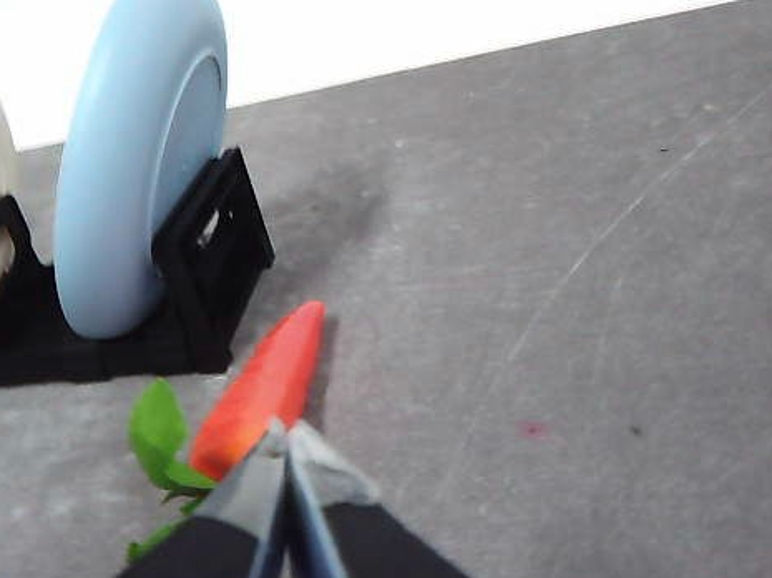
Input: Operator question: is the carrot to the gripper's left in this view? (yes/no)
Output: yes
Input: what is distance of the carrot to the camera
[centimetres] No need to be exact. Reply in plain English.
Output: Close to 32 centimeters.
